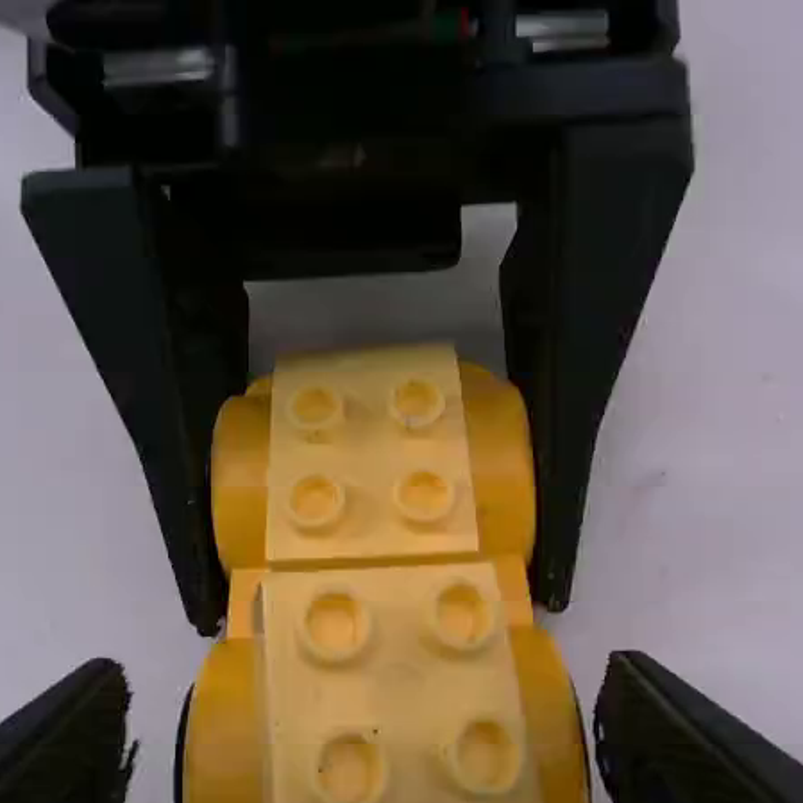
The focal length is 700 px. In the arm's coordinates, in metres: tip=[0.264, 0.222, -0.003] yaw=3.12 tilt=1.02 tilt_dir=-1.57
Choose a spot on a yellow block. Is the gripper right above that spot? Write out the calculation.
Yellow block: at (399, 734)
Where the gripper would land: (368, 694)
Gap right in the image ≈ 0.004 m
Gap up in the image ≈ -0.006 m
Image right, in the arm's axes = (cos(yaw), sin(yaw)) = (cos(3.12), sin(3.12)) = (-1.000, 0.022)
Image up, in the arm's axes = (-sin(yaw), cos(yaw)) = (-0.022, -1.000)
Move = gap right × image right + gap up × image up = 0.004 × (-1.000, 0.022) + (-0.006) × (-0.022, -1.000) = (-0.004, 0.006) m
New position = tip + move = (0.264, 0.222) + (-0.004, 0.006) = (0.260, 0.228) m
Length of the move = √((-0.004)² + 0.006²) = 0.007 m
Lined up (within 0.02 m)? 0.007 < 0.02, so yes
